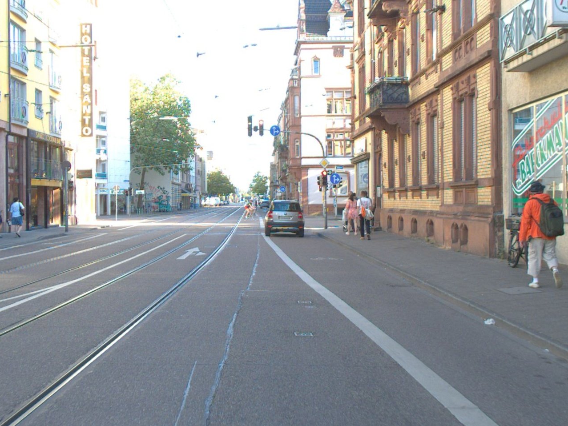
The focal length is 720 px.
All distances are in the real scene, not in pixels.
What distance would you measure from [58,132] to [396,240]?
89.4ft

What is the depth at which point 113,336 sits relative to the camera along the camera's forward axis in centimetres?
909

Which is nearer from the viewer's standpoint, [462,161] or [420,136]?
[462,161]

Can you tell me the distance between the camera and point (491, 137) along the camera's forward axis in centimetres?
1743

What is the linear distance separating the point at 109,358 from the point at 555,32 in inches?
372

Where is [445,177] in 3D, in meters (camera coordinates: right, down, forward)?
(4.74, -0.99, 21.41)

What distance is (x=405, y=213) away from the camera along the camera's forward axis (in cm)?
2749

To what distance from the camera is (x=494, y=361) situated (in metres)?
7.51

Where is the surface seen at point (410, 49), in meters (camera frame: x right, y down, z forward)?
(4.55, -5.62, 26.12)

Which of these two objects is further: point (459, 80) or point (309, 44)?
point (309, 44)

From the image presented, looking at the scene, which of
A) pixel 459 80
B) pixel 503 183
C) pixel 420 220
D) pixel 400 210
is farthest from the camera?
pixel 400 210

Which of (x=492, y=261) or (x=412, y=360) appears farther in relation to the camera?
(x=492, y=261)

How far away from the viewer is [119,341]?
8740 mm

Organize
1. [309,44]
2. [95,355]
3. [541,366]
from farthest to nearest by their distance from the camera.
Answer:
[309,44] > [95,355] > [541,366]

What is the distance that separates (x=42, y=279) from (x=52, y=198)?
1203 inches

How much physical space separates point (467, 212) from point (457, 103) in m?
3.10

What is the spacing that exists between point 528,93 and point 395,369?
10004mm

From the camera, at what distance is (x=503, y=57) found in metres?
16.5

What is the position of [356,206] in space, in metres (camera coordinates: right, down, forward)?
(3.03, -0.27, 30.60)

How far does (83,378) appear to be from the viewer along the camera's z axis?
6937 mm

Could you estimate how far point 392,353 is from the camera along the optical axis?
311 inches

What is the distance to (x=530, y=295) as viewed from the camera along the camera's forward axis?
11.2 metres

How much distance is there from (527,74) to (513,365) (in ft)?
31.6
